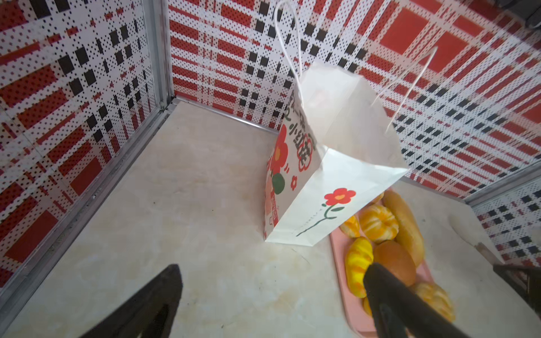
Looking through the gripper camera, what's the vertical distance between the gripper's aim line and the pink tray at 359,320 in centimeters? Use signs: + is up.
-31.9
how far to strafe and how far to raise or lower to aim at the paper bag at 335,161
(in centimeters) Positive means left and up.
-6.8, +0.2
how far ahead along the gripper direction is the paper bag at 335,161
(in centimeters)
12.3
